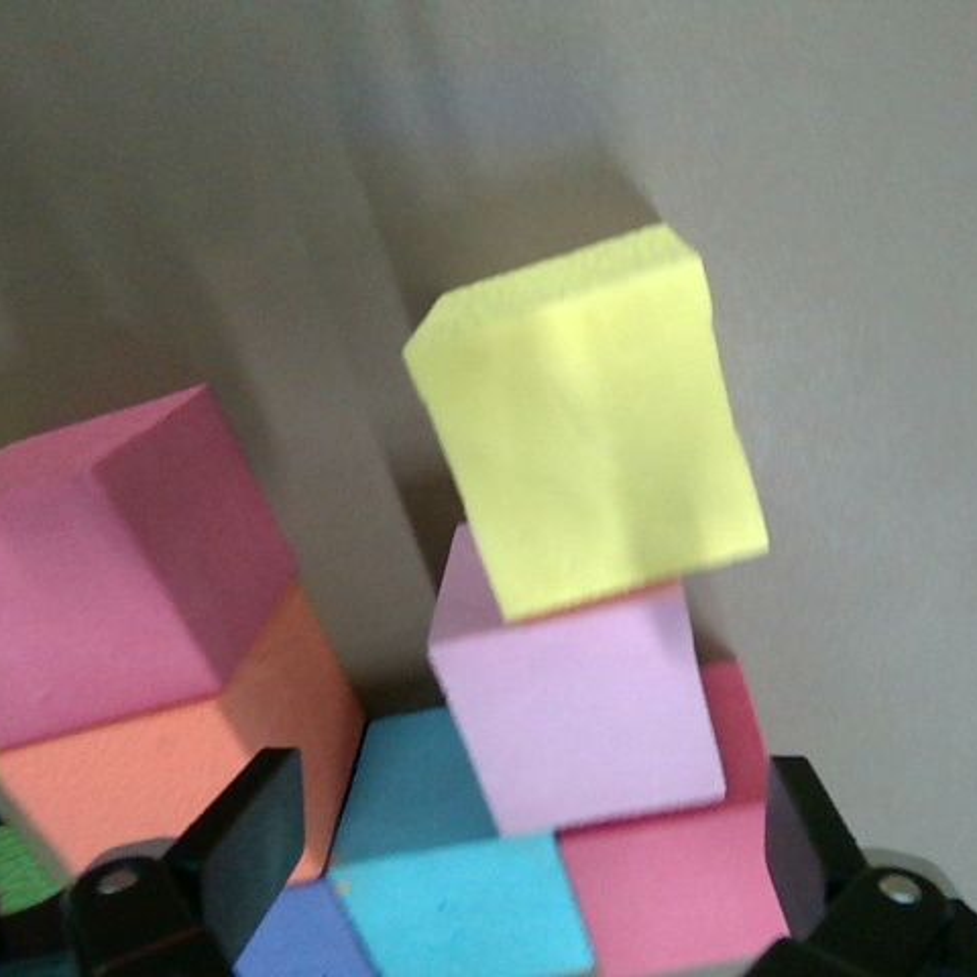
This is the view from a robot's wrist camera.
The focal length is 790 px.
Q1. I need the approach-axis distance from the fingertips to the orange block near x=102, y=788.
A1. That'd be 23 millimetres.

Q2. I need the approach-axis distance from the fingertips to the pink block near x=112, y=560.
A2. That'd be 6 millimetres.

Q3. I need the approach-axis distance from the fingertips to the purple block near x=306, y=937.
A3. That'd be 47 millimetres.

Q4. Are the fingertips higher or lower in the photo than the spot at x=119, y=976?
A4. The fingertips are higher in the photo.

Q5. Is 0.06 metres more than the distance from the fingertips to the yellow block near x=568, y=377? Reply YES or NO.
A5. NO

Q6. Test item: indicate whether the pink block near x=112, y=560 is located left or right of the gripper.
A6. Going by the photo, left.

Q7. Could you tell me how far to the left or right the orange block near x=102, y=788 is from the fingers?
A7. Maybe 106 millimetres left.

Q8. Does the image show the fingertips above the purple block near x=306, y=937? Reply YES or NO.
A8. YES.

